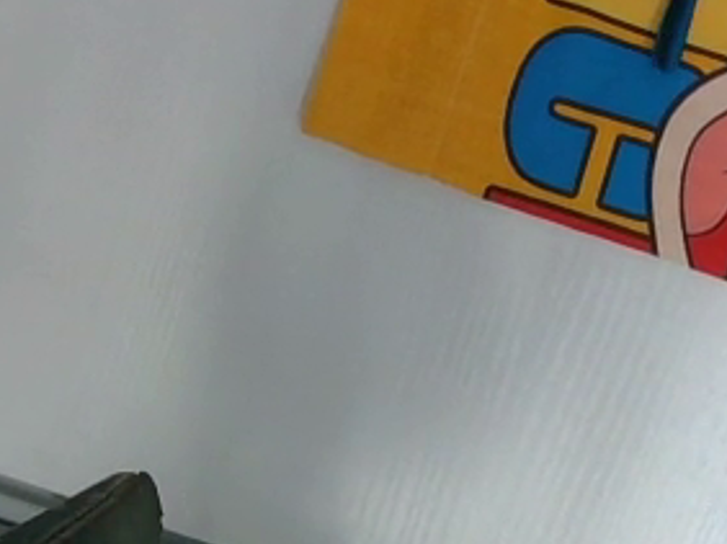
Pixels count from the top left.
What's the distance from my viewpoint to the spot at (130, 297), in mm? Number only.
379

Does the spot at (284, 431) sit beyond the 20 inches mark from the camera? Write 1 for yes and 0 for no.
0

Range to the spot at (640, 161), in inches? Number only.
14.2

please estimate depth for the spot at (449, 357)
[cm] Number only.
37.2

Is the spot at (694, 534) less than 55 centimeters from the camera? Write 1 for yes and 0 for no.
1

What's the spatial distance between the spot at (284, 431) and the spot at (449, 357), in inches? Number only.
2.7

